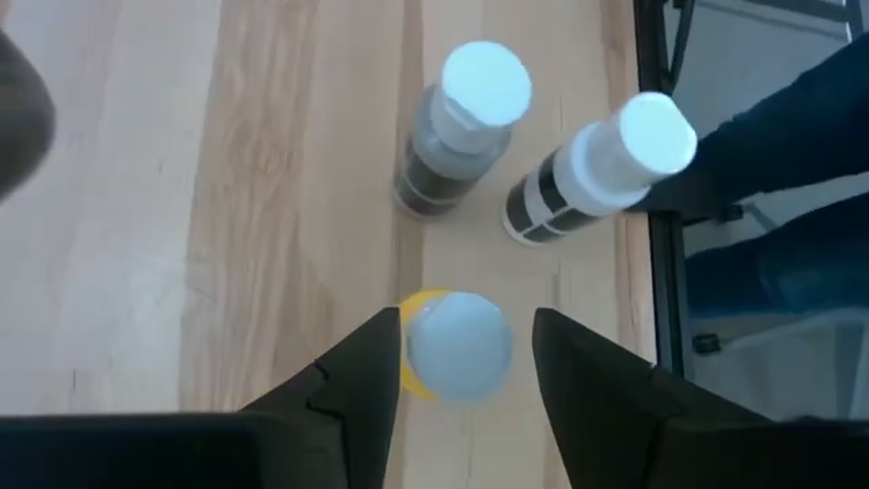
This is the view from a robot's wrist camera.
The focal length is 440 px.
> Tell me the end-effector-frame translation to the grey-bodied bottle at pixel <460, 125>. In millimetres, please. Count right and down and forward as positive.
(-3, -45, 37)
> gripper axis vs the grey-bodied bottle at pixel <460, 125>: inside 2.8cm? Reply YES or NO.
NO
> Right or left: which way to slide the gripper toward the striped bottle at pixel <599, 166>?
right
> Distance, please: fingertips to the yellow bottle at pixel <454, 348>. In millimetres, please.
8
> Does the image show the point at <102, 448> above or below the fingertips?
below
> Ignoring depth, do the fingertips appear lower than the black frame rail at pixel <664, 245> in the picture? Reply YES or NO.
YES
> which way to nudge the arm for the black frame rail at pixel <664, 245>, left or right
right
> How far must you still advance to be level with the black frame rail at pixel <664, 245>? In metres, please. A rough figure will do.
0.14
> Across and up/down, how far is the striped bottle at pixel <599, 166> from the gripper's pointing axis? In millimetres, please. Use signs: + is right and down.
(45, -31)
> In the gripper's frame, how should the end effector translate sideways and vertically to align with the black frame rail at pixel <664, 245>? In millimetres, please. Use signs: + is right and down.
(117, 26)
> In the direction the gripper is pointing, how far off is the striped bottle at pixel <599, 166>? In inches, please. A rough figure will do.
2
